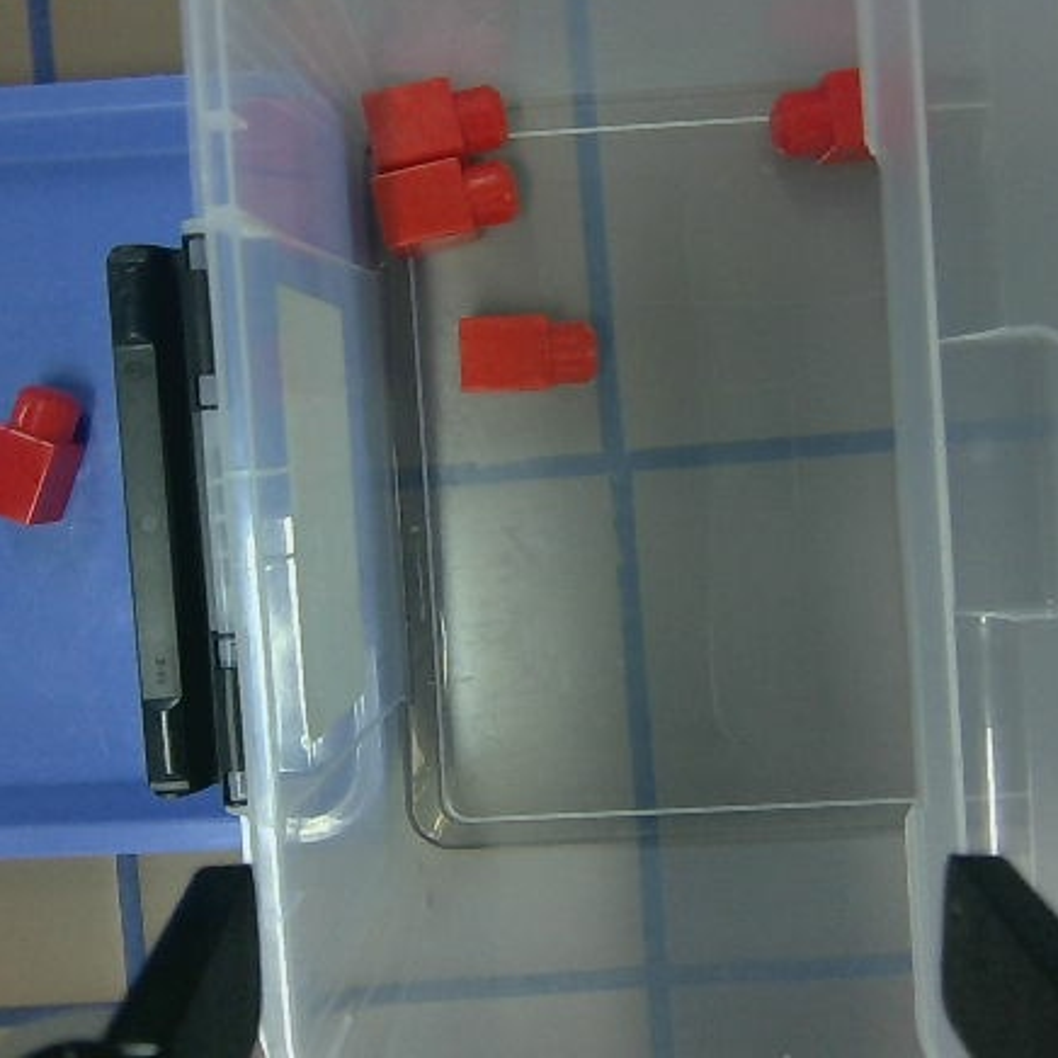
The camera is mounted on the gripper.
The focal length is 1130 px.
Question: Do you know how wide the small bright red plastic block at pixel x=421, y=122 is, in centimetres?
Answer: 3.2 centimetres

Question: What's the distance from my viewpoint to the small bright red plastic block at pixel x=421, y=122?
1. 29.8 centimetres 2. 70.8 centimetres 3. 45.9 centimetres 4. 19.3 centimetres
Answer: 3

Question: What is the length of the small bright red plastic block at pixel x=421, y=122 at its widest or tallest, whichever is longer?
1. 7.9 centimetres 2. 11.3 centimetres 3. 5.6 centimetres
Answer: 3

